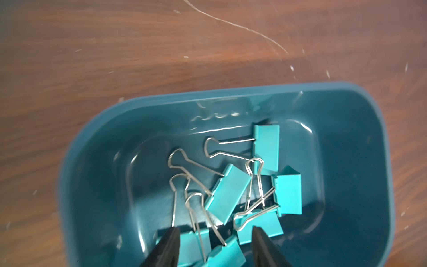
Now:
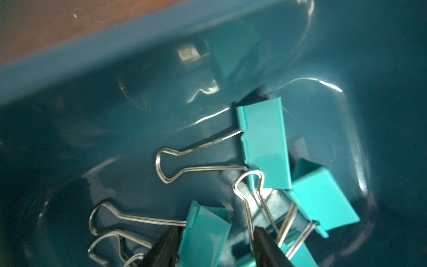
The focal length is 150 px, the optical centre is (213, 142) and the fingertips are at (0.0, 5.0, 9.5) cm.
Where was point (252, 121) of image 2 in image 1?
[261, 135]
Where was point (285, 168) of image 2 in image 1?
[276, 165]
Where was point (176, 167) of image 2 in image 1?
[215, 149]
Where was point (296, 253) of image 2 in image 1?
[265, 215]
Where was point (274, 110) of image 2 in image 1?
[274, 132]
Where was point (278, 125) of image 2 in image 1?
[275, 140]
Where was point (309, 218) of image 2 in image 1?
[276, 201]
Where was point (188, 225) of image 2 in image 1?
[224, 175]
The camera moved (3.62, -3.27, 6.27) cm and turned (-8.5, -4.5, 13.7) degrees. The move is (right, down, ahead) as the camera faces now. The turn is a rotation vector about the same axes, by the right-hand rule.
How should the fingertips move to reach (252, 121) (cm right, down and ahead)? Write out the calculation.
In image 1: (261, 135)
Lens distortion: small
With the camera's turn undone = (261, 135) rotated by (8.5, 4.5, -13.7) degrees = (270, 99)
Shift in y = 99 - 121 = -22 px
Pixels from centre = 99 - 142 = -43 px
Depth = (focal length · move down - pixels from centre · move ahead) / shift = (150 · (-3.27) - (-43) · 6.27) / (-22) = (-490.5 - (-269.61)) / (-22) = -220.89 / (-22) = 10.0 cm
Right of the camera = (x - centre x) · depth / focal length = (252 - 213) · 10.0 / 150 = 2.6 cm
Down from the camera = (y - centre y) · depth / focal length = (121 - 142) · 10.0 / 150 = -1.4 cm
From the fingertips = (right, down, depth) - fingertips = (2.6, -1.4, 10.0) - (0.0, 5.0, 9.5) = (2.6, -6.4, 0.5) cm
If I closed now, would that point be between the fingertips? no
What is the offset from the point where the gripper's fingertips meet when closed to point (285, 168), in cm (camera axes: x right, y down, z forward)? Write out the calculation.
In image 1: (276, 165)
Lens distortion: small
With the camera's turn undone = (276, 165) rotated by (8.5, 4.5, -13.7) degrees = (291, 126)
Shift in y = 126 - 168 = -42 px
Pixels from centre = 126 - 142 = -16 px
Depth = (focal length · move down - pixels from centre · move ahead) / shift = (150 · (-3.27) - (-16) · 6.27) / (-42) = (-490.5 - (-100.32)) / (-42) = -390.18 / (-42) = 9.3 cm
Right of the camera = (x - centre x) · depth / focal length = (285 - 213) · 9.3 / 150 = 4.5 cm
Down from the camera = (y - centre y) · depth / focal length = (168 - 142) · 9.3 / 150 = 1.6 cm
From the fingertips = (right, down, depth) - fingertips = (4.5, 1.6, 9.3) - (0.0, 5.0, 9.5) = (4.5, -3.4, -0.2) cm
If I closed now, would that point be between the fingertips? no
